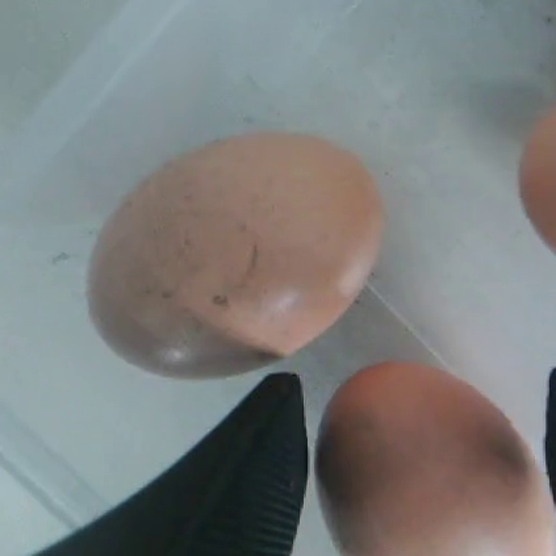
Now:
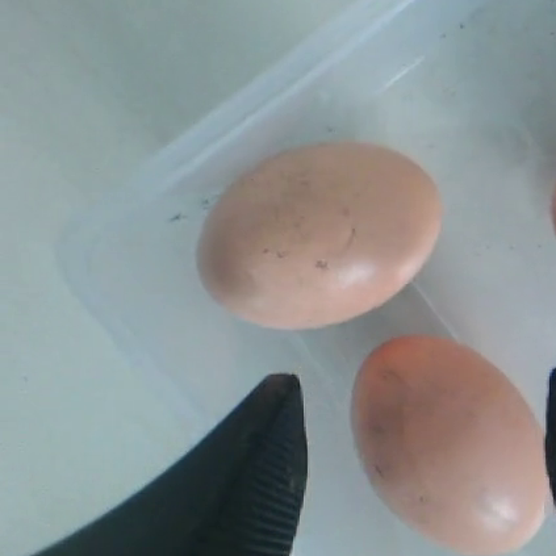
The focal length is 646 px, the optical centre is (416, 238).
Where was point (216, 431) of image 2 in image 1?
on the gripper
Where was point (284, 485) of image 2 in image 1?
on the gripper
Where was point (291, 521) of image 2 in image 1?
on the gripper
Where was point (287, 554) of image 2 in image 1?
on the gripper
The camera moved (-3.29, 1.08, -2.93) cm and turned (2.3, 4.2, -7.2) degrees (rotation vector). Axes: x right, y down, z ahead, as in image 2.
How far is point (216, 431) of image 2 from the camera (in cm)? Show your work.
In image 1: it moves with the camera, so can't triangulate
Depth: about 9.4 cm
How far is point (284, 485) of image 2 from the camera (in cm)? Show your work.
In image 1: it moves with the camera, so can't triangulate
Depth: about 10.4 cm
